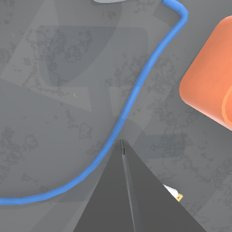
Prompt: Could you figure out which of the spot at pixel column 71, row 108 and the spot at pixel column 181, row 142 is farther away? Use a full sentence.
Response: Ranking the spot at pixel column 71, row 108 and the spot at pixel column 181, row 142 by depth, the farther comes out as the spot at pixel column 181, row 142.

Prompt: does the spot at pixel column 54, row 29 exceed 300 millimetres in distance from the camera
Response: no

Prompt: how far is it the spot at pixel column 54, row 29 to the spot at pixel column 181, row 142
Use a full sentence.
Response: The segment joining the spot at pixel column 54, row 29 and the spot at pixel column 181, row 142 has a length of 162 millimetres.

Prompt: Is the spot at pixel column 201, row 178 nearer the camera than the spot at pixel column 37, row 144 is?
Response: no

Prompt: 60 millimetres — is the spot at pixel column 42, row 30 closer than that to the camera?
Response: no

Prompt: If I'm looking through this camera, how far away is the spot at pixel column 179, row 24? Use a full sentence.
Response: The spot at pixel column 179, row 24 lies at roughly 143 millimetres from the camera.

